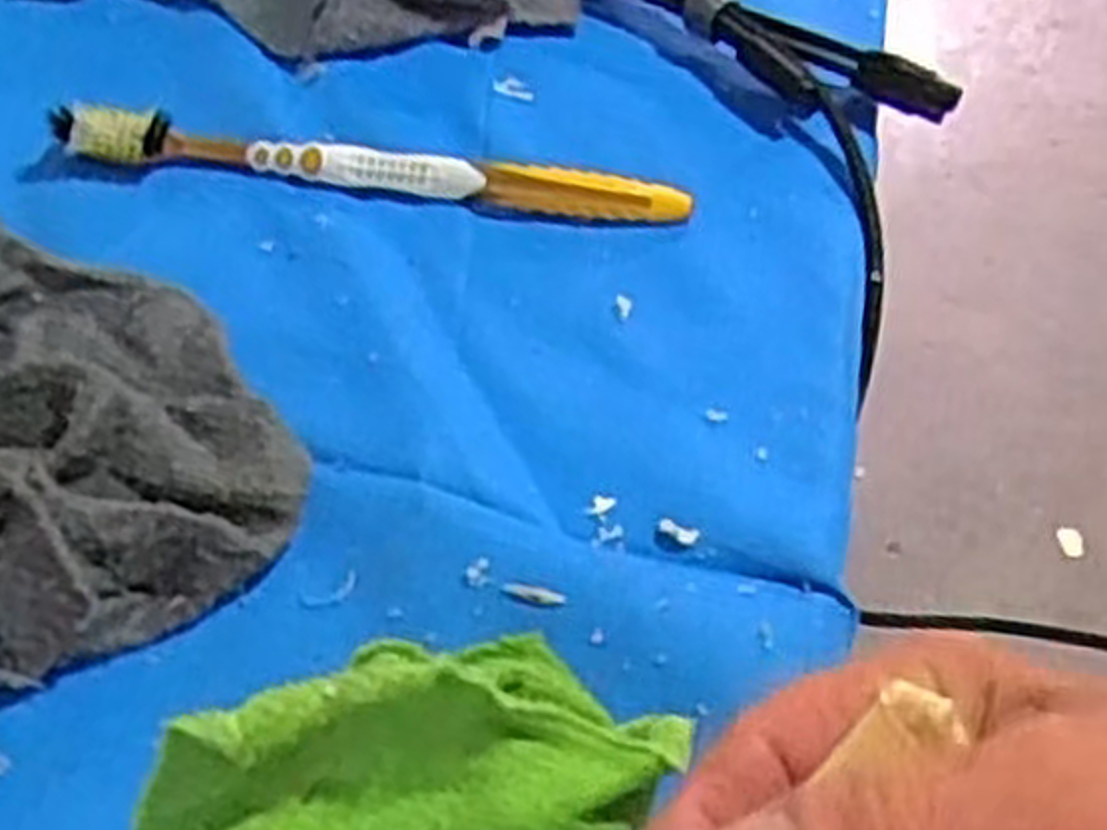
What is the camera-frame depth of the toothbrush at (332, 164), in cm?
45.9
